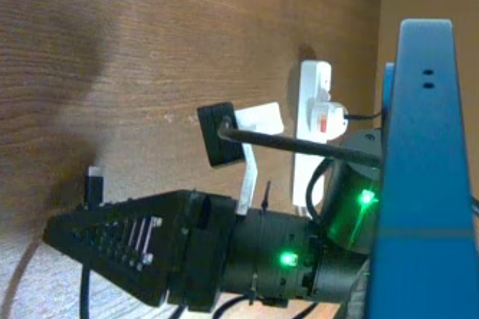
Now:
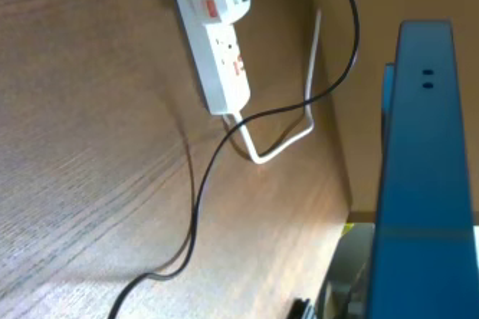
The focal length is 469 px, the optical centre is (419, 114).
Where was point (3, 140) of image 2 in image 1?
[197, 183]
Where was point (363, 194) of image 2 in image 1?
hidden
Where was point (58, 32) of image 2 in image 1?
hidden
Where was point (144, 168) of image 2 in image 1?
hidden
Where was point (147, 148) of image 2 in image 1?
hidden
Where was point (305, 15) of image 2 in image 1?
hidden
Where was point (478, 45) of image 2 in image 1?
out of view
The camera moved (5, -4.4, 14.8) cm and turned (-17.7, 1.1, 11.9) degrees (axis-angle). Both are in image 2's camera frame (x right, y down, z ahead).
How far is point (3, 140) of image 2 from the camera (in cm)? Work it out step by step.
Match in image 1: (197, 183)
Lens distortion: too large to triangulate
Depth by eye ≈ 29.4 cm
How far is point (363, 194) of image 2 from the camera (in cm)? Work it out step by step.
Match in image 1: hidden, so can't triangulate
Depth by eye ≈ 104.6 cm
